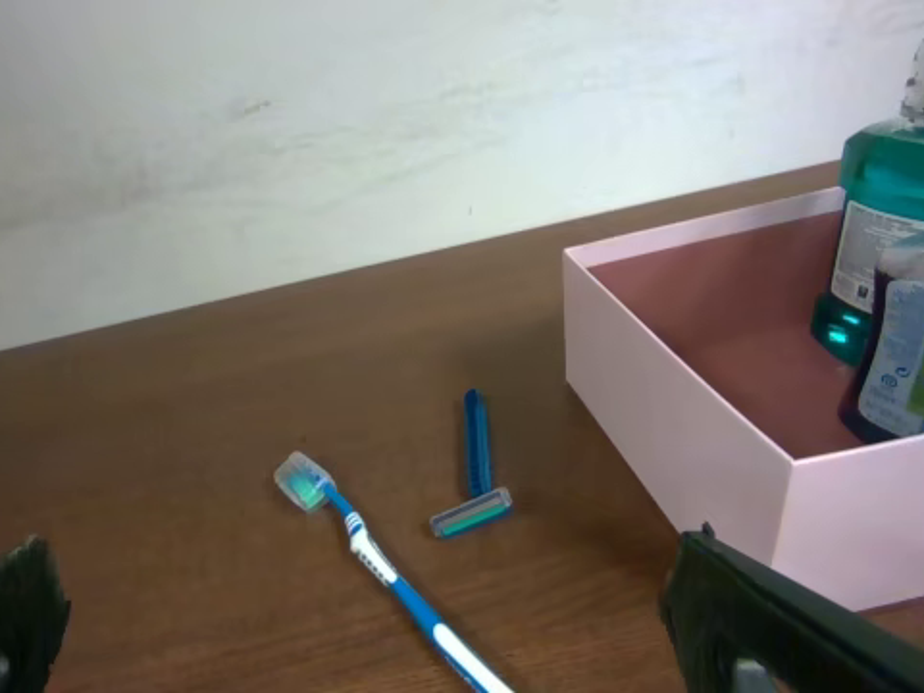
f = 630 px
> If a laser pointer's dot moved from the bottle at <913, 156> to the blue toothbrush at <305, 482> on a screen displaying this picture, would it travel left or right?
left
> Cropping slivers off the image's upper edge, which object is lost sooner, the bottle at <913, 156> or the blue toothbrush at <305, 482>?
the bottle
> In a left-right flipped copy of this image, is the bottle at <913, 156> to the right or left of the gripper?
left
